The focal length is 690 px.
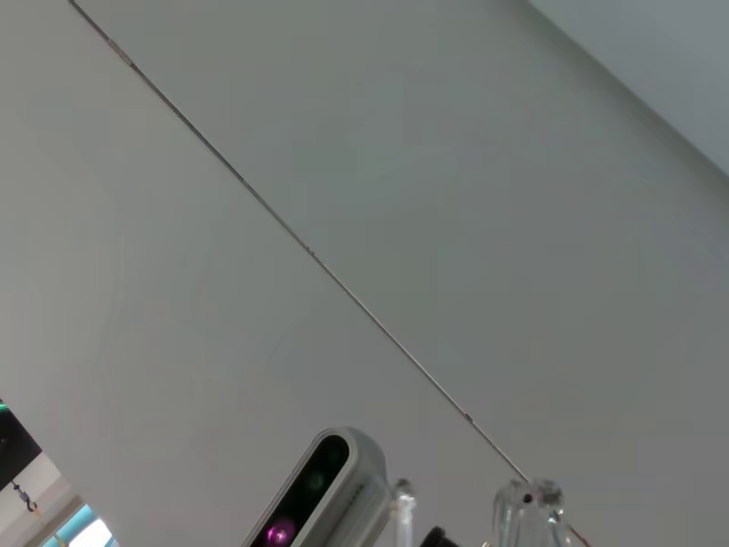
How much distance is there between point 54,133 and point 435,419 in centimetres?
55.4

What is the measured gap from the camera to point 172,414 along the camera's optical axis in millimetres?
777

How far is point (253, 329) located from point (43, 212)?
29.0cm

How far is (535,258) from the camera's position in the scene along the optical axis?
0.725 metres

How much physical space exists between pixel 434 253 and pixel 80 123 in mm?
444

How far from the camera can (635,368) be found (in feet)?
2.308

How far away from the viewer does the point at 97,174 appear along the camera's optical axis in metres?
0.809

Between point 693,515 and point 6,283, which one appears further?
point 6,283

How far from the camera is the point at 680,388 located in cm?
69.6

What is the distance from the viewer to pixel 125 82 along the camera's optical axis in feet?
2.663

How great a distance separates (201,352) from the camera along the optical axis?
77.6 centimetres

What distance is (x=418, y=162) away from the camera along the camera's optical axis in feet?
2.467

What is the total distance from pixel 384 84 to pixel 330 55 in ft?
0.233

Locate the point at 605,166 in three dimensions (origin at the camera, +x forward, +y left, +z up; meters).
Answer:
(0.720, -0.242, 0.112)

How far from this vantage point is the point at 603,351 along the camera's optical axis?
70.9 cm

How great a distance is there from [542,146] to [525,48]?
10.8 cm

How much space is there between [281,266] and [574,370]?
332mm

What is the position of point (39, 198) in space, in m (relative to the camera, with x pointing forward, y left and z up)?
(0.819, 0.391, 0.090)

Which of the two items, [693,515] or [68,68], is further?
[68,68]

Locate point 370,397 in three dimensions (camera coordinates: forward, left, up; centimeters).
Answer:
(74.3, 0.1, -13.1)
